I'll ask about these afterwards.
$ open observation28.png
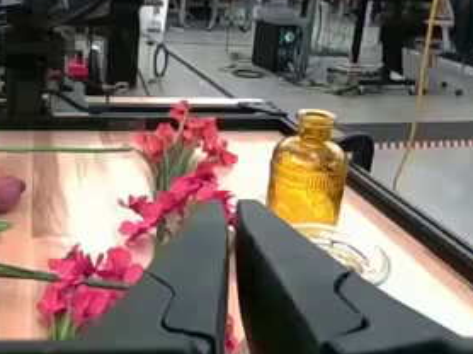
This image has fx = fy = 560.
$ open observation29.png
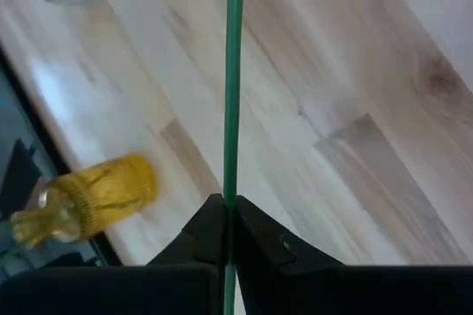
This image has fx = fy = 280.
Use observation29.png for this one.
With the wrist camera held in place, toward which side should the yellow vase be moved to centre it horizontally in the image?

right

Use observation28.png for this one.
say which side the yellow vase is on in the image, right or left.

right

